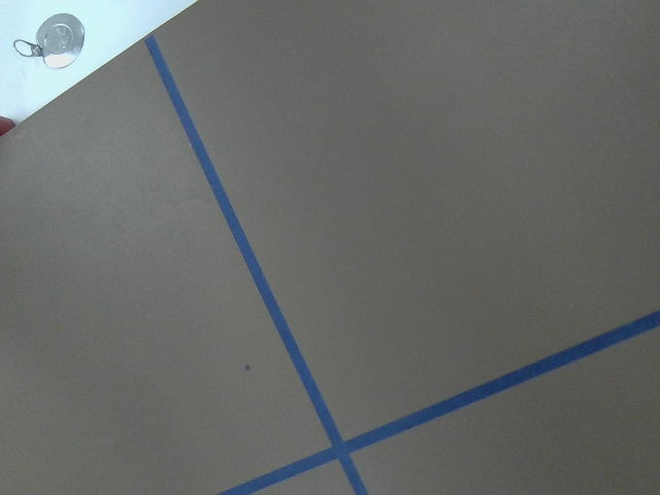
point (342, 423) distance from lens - 384 mm
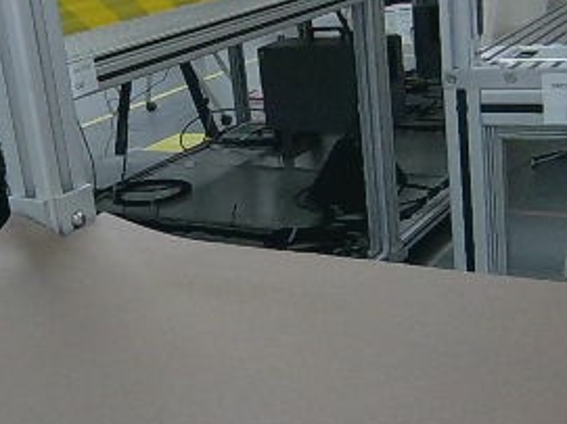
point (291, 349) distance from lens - 380 mm
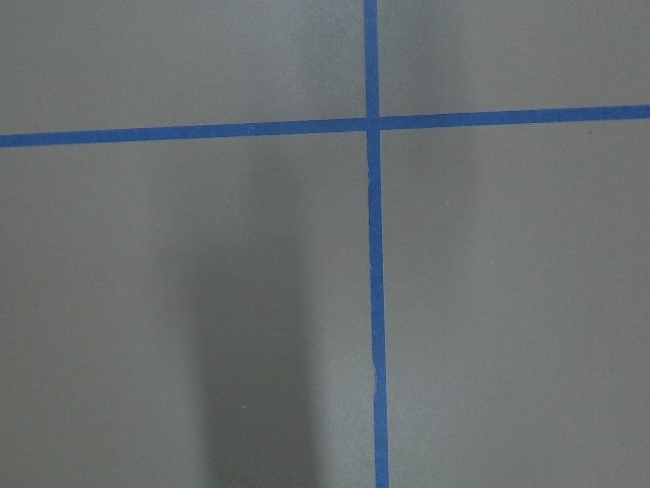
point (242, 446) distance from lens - 375 mm
